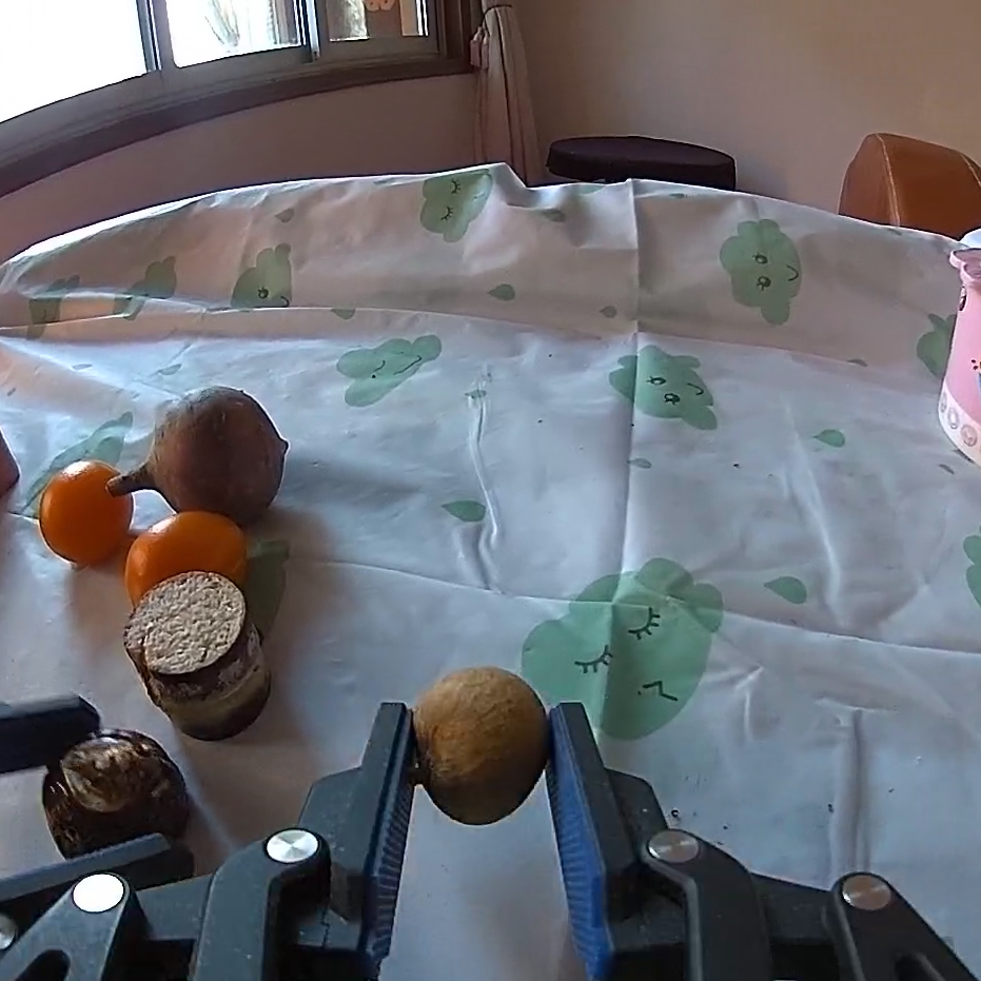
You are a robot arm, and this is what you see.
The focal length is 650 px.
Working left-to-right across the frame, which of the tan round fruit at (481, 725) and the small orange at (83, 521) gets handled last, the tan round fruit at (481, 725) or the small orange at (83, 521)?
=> The tan round fruit
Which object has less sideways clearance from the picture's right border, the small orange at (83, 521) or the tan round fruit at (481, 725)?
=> The tan round fruit
